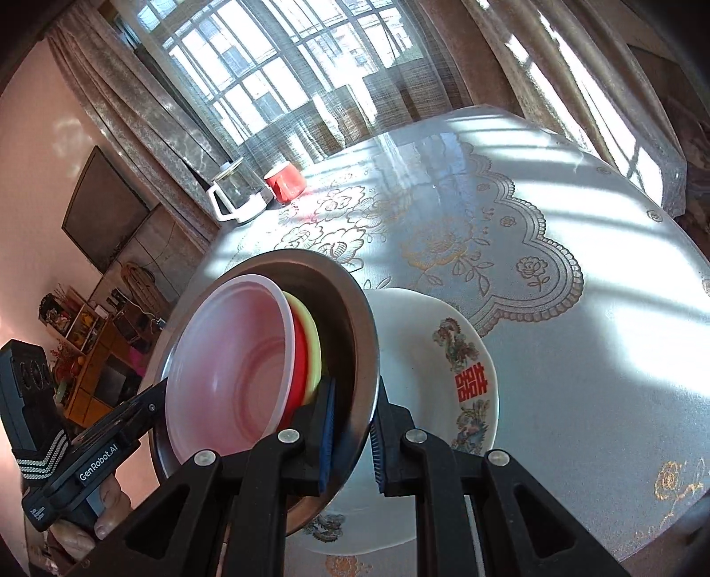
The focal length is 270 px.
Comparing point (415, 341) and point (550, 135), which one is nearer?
point (415, 341)

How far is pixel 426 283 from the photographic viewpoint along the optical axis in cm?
27.1

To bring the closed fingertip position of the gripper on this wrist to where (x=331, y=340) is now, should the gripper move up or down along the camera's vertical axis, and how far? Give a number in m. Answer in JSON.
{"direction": "up", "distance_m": 0.022}

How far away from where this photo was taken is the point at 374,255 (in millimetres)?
340

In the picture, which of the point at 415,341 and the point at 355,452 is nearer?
the point at 355,452

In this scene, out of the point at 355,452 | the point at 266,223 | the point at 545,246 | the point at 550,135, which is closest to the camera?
the point at 355,452

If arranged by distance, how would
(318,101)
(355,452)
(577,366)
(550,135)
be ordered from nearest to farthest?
(355,452) → (577,366) → (550,135) → (318,101)

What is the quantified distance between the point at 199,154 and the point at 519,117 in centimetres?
116.7

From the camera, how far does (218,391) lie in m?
0.164

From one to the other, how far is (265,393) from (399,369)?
0.099m

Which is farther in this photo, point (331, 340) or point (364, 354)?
point (331, 340)

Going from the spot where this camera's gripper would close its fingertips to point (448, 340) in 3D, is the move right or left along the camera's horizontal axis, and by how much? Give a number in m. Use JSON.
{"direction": "right", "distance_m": 0.065}

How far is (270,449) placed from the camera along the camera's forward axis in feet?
0.228

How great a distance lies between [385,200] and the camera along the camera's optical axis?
0.420 metres

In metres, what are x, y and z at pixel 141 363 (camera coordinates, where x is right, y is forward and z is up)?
(-1.943, 1.977, -0.496)

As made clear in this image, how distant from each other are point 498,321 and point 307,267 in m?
0.164

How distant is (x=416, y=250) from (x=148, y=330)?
2.346 m

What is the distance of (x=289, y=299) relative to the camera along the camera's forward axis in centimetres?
13.1

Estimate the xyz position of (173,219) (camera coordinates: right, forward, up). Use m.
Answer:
(-1.020, 1.282, 0.529)

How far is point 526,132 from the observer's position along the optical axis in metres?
0.377

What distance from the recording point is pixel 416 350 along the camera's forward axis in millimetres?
194

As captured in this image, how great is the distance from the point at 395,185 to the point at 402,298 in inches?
12.41

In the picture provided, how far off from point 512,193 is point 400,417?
341 millimetres

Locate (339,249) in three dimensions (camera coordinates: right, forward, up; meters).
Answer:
(-0.014, 0.389, 0.088)

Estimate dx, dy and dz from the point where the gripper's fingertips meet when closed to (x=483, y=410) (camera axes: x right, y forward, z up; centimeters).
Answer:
(7.2, 0.0, -1.8)

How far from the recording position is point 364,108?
0.833 metres

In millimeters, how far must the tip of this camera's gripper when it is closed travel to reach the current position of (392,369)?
82
